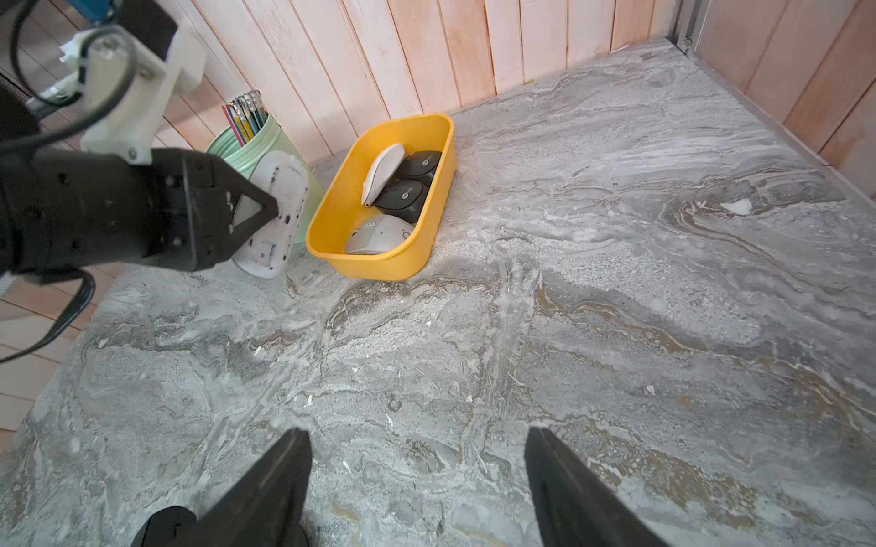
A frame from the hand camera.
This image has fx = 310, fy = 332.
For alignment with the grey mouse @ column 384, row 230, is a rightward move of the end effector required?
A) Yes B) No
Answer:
B
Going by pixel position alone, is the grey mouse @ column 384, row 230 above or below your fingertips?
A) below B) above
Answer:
B
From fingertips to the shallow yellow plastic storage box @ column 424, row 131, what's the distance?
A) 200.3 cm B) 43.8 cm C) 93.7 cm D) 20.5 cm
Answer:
B
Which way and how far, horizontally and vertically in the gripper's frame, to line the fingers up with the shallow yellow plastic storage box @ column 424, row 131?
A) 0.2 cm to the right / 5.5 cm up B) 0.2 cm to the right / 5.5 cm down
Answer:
A
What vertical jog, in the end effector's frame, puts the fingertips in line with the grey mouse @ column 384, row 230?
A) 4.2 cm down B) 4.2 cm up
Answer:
A
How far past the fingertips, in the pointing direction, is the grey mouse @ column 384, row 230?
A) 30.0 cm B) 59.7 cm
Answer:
A
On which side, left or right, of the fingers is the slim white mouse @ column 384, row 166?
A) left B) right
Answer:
A
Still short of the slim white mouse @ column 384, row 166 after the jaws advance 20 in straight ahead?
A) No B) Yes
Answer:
A
